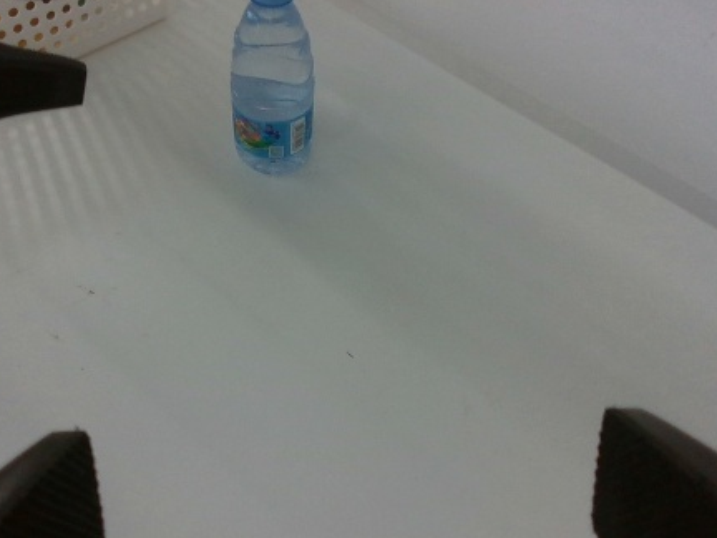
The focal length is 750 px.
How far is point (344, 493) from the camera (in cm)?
46.2
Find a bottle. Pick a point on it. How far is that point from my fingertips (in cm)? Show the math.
Where the fingertips would meet: at (354, 498), depth ≈ 11.9 cm
Bottle: at (271, 52), depth ≈ 53.5 cm
Forward = object depth - fingertip depth = 53.5 - 11.9 = 41.6 cm
Right of the fingertips ≈ -3.3 cm
Down from the fingertips ≈ -20.6 cm
Total distance = √(forward² + right² + down²) = √(41.6² + (-3.3)² + (-20.6)²) = 46.5 cm
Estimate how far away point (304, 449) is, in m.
0.477
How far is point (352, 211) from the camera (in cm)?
59.5
